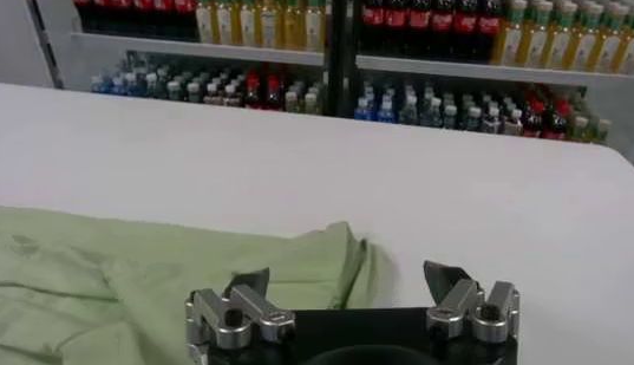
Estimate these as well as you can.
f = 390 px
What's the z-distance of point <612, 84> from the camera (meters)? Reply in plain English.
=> Point <612, 84> has a depth from the camera of 1.169 m.
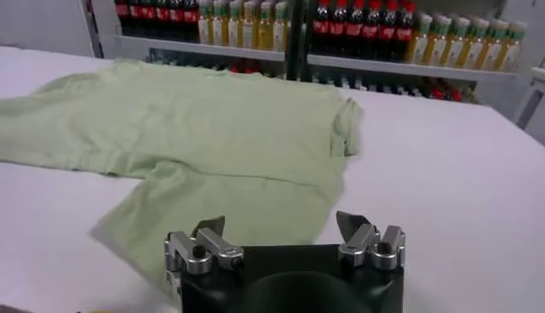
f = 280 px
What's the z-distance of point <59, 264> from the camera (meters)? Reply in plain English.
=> Point <59, 264> has a depth from the camera of 0.236 m.
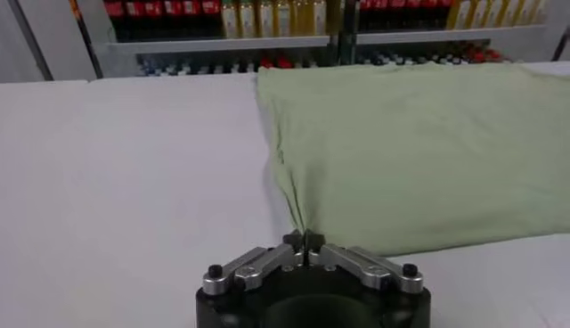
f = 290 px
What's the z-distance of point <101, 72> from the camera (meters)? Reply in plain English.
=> Point <101, 72> has a depth from the camera of 1.130 m.
